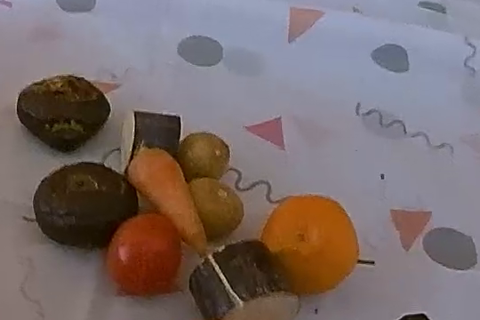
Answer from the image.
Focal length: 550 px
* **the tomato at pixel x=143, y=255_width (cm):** 2.8
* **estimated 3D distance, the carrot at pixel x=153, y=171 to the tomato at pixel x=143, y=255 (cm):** 4.1
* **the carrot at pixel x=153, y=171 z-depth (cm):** 22.8
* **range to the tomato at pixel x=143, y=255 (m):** 0.202
